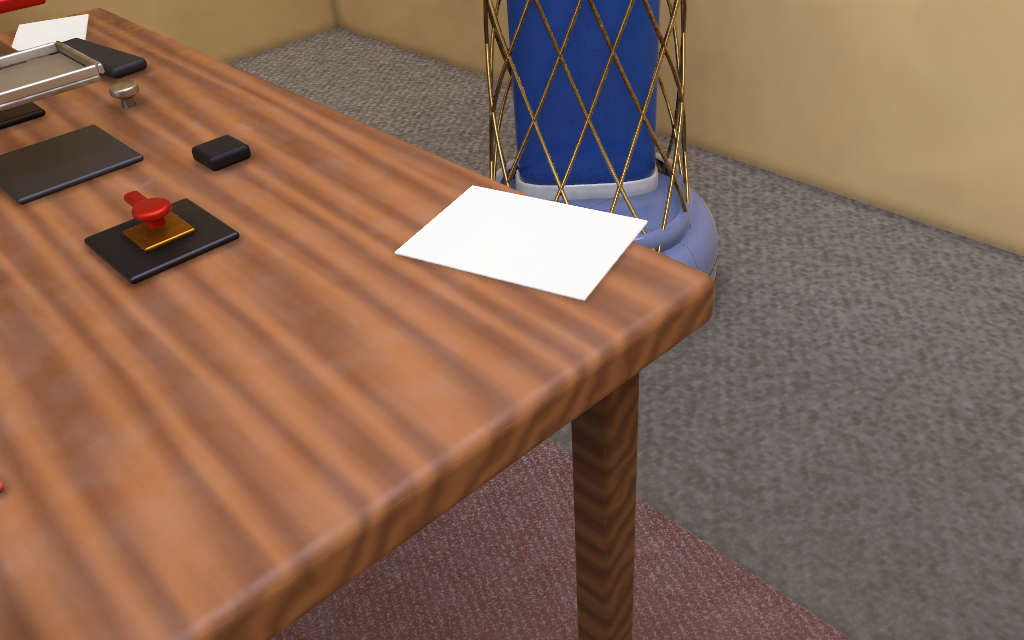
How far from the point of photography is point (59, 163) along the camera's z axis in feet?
3.266

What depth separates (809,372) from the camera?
5.896ft

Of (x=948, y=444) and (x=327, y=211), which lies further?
(x=948, y=444)

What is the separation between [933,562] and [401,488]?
114.8 centimetres

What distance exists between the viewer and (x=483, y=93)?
3114 mm

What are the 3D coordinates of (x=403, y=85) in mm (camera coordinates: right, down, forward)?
(-394, -852, 3224)

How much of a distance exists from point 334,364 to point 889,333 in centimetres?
152.5

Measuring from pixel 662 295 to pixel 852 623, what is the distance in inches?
33.77

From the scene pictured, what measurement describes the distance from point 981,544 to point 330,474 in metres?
1.244

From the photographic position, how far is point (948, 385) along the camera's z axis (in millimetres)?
1740

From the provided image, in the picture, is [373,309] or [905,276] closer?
[373,309]

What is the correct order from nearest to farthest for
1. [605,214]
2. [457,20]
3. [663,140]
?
[605,214] → [663,140] → [457,20]

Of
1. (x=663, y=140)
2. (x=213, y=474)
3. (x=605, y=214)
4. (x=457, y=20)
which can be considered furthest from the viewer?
(x=457, y=20)

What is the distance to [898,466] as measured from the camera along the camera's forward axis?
157.6cm

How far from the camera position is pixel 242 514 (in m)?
0.562

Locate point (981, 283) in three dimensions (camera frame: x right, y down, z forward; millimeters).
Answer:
(1063, -83, 2008)

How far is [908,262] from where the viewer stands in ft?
6.873

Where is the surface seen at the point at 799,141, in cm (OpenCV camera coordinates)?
(77.6, -48.2, 239.3)

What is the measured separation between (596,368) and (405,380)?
0.144 meters

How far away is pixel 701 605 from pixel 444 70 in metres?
2.455

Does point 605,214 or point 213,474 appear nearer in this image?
point 213,474

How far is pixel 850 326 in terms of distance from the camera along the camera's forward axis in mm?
1911

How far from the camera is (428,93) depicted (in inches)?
123.87
